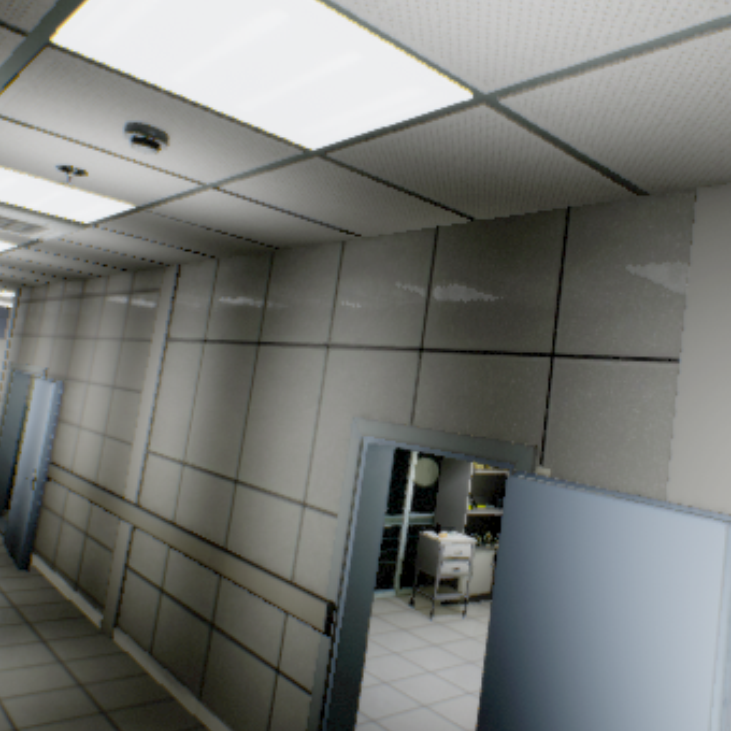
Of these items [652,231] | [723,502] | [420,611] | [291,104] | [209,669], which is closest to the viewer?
[723,502]

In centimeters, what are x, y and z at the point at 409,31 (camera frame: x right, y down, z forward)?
(13, -90, 183)

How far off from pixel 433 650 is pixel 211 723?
2.45 m

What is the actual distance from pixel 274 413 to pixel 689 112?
356 cm

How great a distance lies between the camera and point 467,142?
2507mm

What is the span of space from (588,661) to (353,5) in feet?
7.59

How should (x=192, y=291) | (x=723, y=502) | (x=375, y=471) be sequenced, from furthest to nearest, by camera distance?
(x=192, y=291) → (x=375, y=471) → (x=723, y=502)

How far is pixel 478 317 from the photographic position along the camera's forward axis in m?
3.44

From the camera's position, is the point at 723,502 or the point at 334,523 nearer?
the point at 723,502

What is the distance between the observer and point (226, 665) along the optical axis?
16.2 ft

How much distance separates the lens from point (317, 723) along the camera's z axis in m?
3.99

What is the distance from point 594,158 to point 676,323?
2.37ft

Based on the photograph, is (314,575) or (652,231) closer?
(652,231)

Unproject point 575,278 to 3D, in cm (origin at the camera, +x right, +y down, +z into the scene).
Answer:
(96, -39, 297)

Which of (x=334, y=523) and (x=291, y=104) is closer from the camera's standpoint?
(x=291, y=104)

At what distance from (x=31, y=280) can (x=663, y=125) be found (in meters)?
9.56

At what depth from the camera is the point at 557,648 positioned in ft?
8.60

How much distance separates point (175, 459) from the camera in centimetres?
612

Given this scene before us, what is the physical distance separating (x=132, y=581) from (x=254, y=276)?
2.91 metres

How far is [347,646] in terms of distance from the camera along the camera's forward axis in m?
4.00

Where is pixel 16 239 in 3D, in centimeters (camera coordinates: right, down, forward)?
(-294, -112, 666)

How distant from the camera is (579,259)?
2961 millimetres

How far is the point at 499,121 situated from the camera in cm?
227
